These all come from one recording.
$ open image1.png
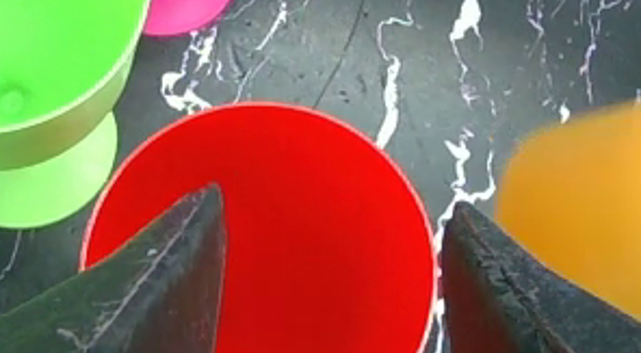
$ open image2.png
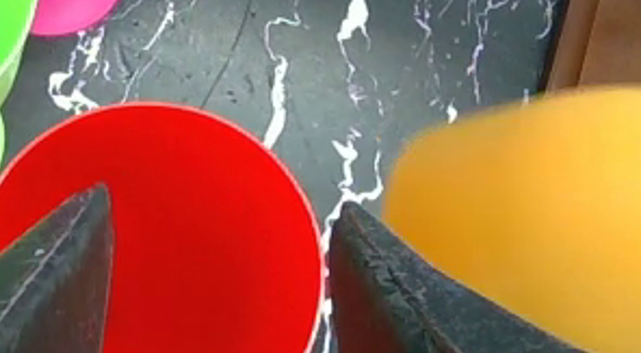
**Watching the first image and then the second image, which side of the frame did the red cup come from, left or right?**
right

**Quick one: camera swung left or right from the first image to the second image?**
right

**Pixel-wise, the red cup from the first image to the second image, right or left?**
left

